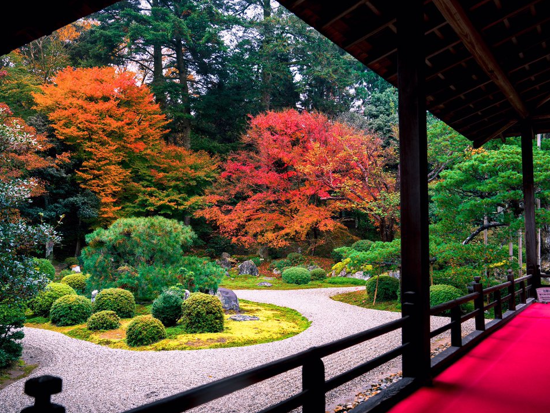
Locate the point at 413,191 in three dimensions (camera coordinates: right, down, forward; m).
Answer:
(0.97, -0.10, 2.72)

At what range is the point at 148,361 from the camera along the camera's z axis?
17.5 ft

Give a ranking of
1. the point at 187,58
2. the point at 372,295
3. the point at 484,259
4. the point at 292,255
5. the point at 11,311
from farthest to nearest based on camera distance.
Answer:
the point at 187,58 → the point at 292,255 → the point at 372,295 → the point at 484,259 → the point at 11,311

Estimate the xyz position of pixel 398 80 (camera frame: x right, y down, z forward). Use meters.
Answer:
(0.88, -0.89, 2.76)

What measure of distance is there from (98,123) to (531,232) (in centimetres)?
1357

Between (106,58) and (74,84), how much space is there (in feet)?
16.0

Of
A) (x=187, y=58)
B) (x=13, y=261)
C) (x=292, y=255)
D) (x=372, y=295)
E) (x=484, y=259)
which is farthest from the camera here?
(x=187, y=58)

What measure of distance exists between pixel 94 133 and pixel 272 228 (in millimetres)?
7694

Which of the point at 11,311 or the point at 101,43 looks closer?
the point at 11,311

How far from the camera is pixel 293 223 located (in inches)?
578

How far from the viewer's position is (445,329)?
3377mm

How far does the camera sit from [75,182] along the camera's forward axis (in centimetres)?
1521

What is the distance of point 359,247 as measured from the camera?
13977 millimetres

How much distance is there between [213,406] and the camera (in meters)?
3.87

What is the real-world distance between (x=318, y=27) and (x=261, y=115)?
13.0m

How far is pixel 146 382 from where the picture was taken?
4.55 metres

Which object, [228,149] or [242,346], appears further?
[228,149]

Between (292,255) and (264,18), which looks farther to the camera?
(264,18)

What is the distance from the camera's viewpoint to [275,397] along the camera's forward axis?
157 inches

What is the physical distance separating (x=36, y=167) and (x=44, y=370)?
917 cm

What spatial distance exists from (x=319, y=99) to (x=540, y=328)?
652 inches

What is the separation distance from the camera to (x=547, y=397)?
2505 millimetres

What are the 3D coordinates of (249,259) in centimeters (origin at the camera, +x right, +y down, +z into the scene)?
(-111, 234, 1700)
